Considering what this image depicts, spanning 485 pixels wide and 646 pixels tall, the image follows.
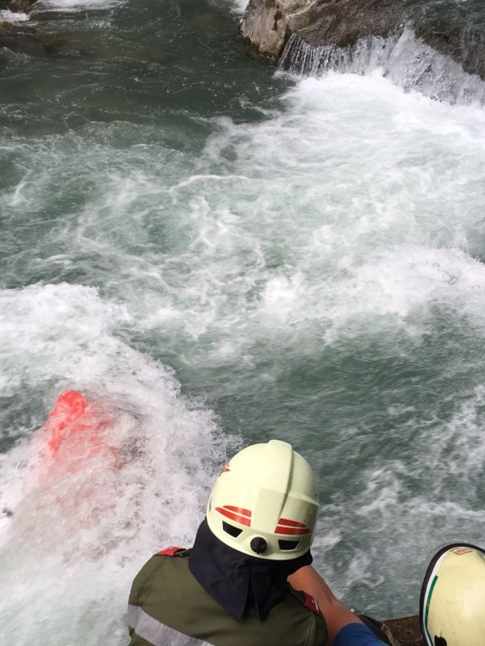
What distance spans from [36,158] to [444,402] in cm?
562

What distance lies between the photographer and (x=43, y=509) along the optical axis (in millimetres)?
4588

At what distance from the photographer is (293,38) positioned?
10725 mm

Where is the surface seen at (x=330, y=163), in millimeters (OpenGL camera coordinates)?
(1023, 1858, -8541)

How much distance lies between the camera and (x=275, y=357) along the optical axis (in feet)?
19.5

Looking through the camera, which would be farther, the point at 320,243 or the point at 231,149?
the point at 231,149

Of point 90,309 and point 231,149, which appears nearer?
point 90,309

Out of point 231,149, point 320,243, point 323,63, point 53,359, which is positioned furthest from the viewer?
point 323,63

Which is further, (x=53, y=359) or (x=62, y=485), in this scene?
(x=53, y=359)

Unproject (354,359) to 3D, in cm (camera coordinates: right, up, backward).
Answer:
(92, -30, -591)

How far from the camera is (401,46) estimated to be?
1020 cm

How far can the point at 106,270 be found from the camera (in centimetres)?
689

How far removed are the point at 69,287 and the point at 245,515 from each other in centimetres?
480

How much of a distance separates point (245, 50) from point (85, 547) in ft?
29.0

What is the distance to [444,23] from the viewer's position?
10178 mm

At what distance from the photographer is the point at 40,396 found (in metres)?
5.55

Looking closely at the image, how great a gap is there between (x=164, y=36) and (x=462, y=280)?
7293 millimetres

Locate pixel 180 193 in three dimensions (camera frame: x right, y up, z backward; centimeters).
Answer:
(-68, 141, -797)

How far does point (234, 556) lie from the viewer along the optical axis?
215cm

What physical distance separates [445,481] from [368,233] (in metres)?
3.13

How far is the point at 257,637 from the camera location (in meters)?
2.04

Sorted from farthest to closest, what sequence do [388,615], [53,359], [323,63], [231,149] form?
[323,63] > [231,149] > [53,359] > [388,615]

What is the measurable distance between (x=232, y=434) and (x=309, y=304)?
167 centimetres
